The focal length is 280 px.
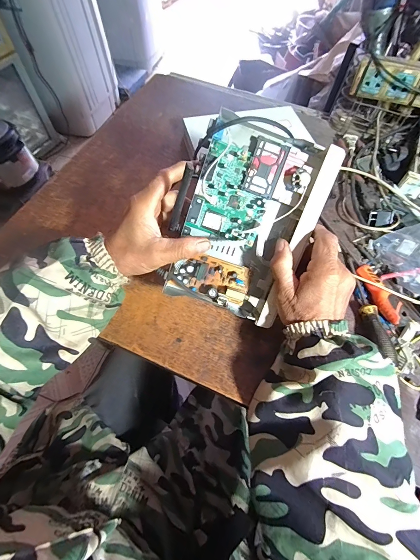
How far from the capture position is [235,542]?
0.448m

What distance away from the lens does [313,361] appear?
0.272 metres

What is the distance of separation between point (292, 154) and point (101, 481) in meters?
0.521

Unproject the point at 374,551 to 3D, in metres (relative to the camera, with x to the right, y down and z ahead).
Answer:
(0.135, 0.224, 0.236)

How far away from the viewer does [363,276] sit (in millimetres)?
403

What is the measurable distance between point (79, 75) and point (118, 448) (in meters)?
1.851

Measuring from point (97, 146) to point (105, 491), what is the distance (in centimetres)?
58.0

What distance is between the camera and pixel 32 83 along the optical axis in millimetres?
1404

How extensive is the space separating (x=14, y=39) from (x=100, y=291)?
168.2cm

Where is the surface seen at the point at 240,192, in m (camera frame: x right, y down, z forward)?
(0.036, -0.106, 0.331)

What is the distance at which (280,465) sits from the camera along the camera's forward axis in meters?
0.280

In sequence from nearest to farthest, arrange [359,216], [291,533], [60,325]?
1. [291,533]
2. [60,325]
3. [359,216]

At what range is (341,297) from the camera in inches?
11.72

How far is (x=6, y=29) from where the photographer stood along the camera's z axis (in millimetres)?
1203

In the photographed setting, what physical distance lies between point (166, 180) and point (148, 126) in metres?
0.326

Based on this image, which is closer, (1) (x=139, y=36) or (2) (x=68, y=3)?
(2) (x=68, y=3)

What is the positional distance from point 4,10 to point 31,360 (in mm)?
1702

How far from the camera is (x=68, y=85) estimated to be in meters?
1.480

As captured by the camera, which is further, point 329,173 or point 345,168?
point 345,168

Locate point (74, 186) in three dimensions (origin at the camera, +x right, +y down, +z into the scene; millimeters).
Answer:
(-234, -162, 467)

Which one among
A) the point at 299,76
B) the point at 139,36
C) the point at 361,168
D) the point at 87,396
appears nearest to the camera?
the point at 361,168

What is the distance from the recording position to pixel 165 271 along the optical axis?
329 millimetres

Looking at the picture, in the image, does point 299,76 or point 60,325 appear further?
point 299,76
